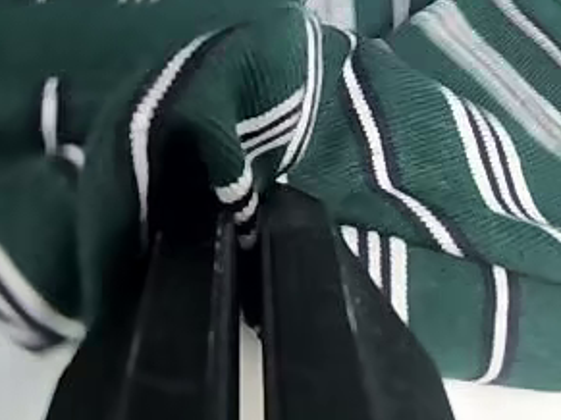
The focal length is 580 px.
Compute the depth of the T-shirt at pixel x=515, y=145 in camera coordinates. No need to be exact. 0.15 metres
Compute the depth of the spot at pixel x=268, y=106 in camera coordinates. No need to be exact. 0.10 metres
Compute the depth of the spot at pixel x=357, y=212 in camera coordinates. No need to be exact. 0.11 metres
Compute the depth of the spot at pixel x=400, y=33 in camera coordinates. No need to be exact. 0.15 metres
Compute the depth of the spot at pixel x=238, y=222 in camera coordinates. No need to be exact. 0.07 metres
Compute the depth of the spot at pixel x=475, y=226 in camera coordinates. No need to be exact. 0.12 metres
